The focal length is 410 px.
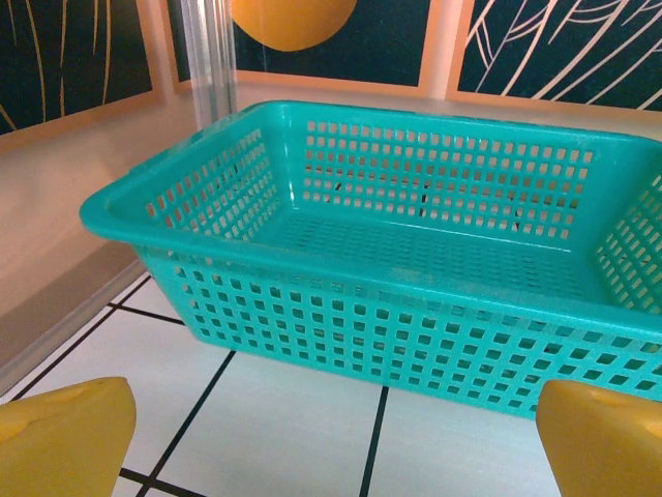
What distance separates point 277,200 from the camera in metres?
0.406

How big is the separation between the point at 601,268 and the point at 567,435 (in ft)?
0.984

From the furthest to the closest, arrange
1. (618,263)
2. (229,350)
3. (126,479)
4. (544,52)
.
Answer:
(544,52), (618,263), (229,350), (126,479)

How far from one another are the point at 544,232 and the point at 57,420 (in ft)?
1.267

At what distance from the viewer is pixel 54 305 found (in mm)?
312

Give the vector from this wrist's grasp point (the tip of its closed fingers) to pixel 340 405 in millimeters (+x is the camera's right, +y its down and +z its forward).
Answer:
(5, 55, 141)

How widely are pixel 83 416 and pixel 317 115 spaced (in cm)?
34.2

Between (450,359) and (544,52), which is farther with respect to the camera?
(544,52)

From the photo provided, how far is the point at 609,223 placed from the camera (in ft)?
1.102

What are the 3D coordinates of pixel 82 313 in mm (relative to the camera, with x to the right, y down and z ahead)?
(-177, 45, 292)

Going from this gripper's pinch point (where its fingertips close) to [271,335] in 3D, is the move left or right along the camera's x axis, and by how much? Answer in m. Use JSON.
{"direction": "left", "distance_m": 0.034}

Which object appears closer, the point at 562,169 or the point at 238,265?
the point at 238,265

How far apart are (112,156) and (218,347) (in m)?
0.219

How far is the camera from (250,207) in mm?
357

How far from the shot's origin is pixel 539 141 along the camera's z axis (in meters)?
0.338

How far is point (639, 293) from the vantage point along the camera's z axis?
0.280 metres

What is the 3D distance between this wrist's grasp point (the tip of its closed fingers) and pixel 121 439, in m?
0.048

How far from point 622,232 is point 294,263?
28.7 centimetres

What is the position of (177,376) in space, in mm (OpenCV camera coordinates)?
(-92, 76, 247)

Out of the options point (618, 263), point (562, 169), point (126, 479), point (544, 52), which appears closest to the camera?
point (126, 479)

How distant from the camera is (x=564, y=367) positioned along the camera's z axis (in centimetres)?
18.6

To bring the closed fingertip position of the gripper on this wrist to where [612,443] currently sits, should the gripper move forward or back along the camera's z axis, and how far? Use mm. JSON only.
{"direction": "back", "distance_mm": 22}

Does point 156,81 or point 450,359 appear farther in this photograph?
point 156,81

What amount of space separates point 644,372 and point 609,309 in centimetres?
4.9

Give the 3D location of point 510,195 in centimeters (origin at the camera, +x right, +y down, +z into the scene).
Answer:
(16.3, -5.0, 36.6)

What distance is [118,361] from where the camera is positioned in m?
0.254

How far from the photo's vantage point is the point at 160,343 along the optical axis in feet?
0.881
